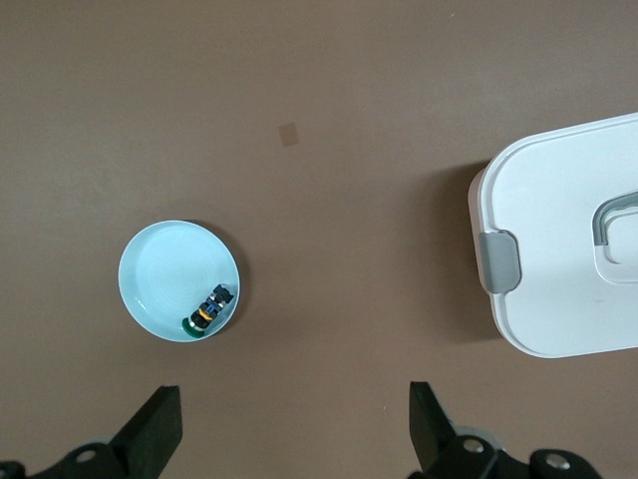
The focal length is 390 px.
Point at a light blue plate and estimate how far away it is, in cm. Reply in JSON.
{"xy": [173, 263], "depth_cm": 58.2}
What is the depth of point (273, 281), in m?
0.58
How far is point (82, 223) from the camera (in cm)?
58.5
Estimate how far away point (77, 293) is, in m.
0.60
